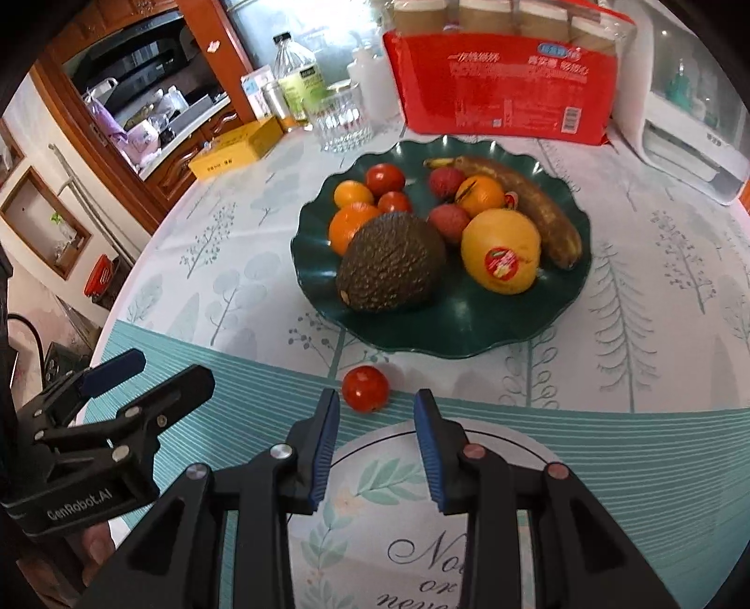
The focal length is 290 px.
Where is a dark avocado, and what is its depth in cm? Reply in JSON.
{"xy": [394, 258], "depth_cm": 15.0}
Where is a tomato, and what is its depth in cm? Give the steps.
Pixel: (365, 388)
Endpoints: (356, 367), (374, 410)
Span in pixels = sqrt((374 - 356)^2 + (410 - 367)^2) = 47 px
Actual span: about 2.7 cm
Distance = focal length * actual span / span in pixels = 290 * 2.7 / 47 = 16.7 cm
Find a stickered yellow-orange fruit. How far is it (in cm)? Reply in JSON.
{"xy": [501, 244], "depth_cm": 14.8}
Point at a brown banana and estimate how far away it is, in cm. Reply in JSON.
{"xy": [561, 240], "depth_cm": 15.2}
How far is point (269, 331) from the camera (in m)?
0.221
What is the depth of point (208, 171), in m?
0.433
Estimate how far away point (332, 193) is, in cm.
25.6
